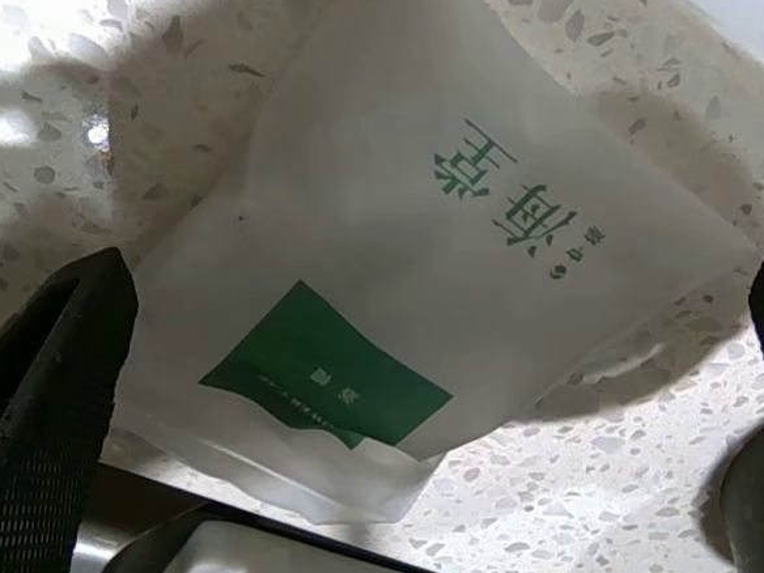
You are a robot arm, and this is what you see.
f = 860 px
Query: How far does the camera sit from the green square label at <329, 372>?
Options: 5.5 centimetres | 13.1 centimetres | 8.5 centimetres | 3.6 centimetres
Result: 13.1 centimetres
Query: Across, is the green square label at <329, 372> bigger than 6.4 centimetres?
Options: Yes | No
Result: No
